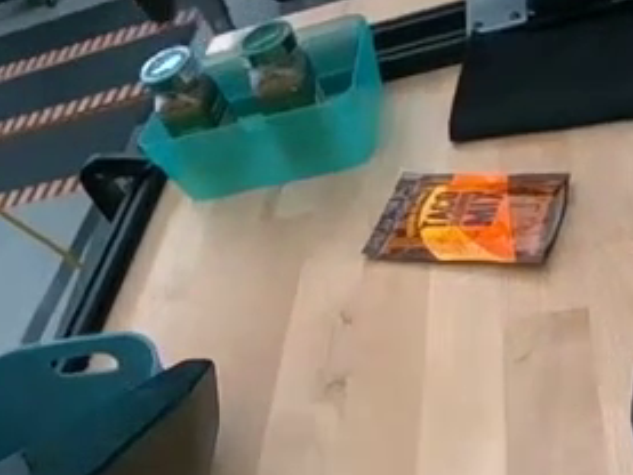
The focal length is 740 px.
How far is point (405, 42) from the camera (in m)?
0.66
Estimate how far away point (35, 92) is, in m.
3.29
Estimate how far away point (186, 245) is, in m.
0.59
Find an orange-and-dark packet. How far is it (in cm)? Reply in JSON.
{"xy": [460, 218], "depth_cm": 48.1}
